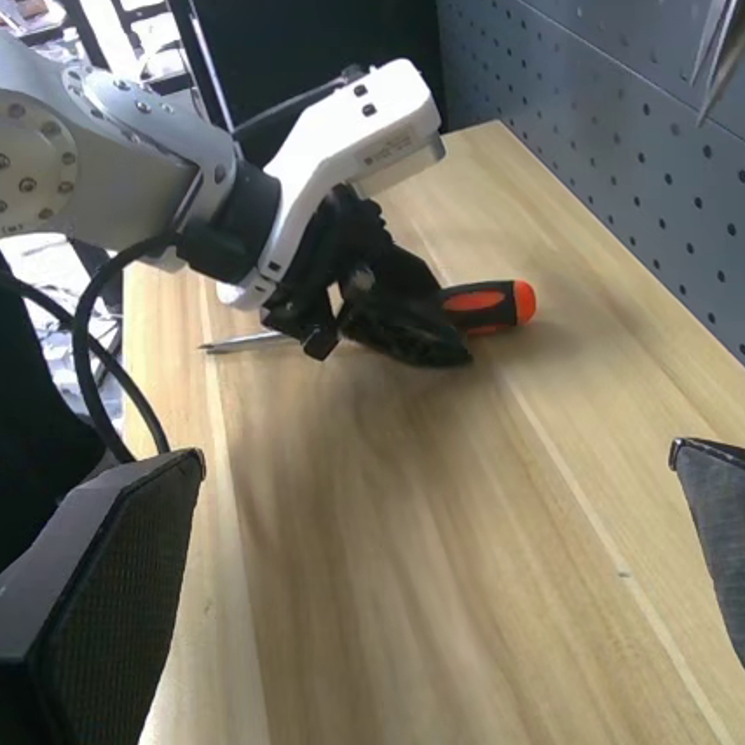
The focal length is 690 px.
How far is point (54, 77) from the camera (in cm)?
22.7
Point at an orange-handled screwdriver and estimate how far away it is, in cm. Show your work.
Location: (478, 306)
Opposite edges: (447, 312), (535, 301)
Apparent size = √((535 - 447)² + (312 - 301)²) = 89 px
Real size ≈ 4.6 cm
Distance = focal length · real size / apparent size = 690 · 4.6 / 89 = 35.7 cm
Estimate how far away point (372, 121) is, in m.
0.267
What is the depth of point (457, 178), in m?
0.470
